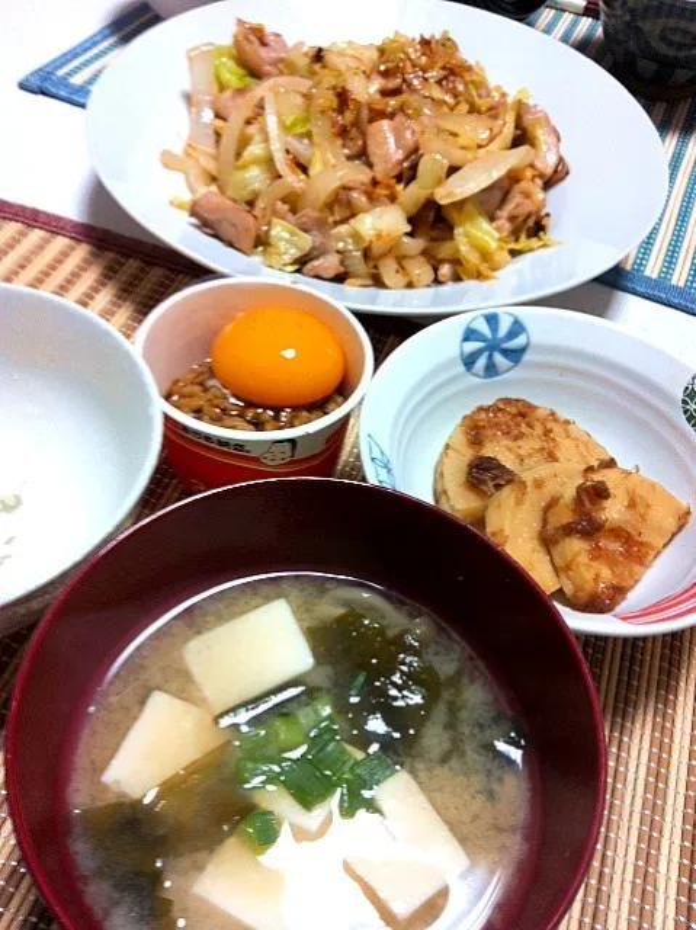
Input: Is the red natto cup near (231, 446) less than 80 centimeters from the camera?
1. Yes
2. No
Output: 1. Yes
